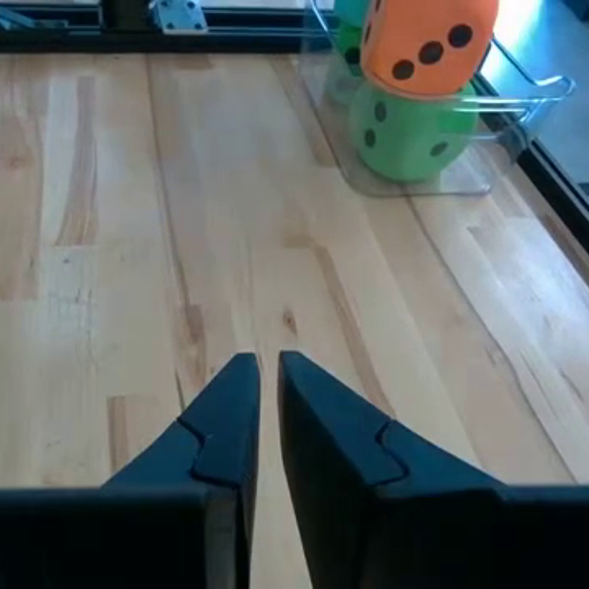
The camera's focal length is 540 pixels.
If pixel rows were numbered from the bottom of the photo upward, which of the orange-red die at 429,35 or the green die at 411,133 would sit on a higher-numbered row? The orange-red die
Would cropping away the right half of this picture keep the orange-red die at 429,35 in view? No
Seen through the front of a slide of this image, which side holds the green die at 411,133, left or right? Right
